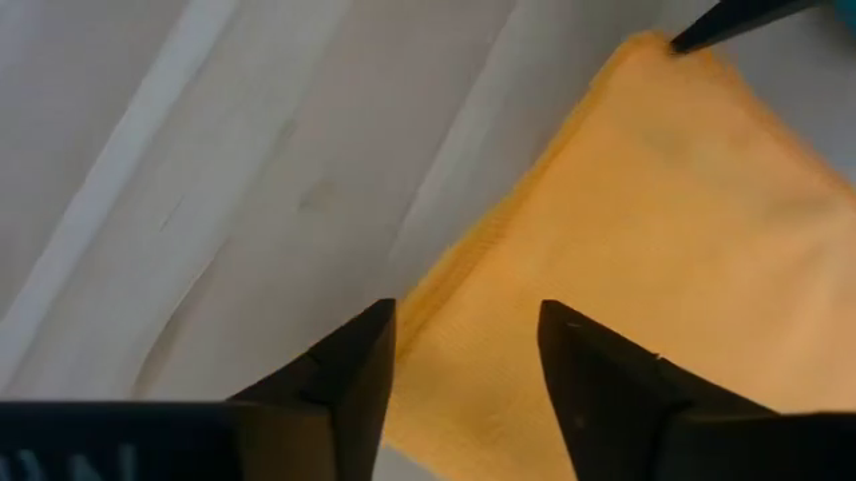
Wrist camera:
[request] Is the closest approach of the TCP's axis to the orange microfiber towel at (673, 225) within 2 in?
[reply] No.
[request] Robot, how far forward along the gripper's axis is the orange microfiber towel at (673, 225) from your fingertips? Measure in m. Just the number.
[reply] 0.048
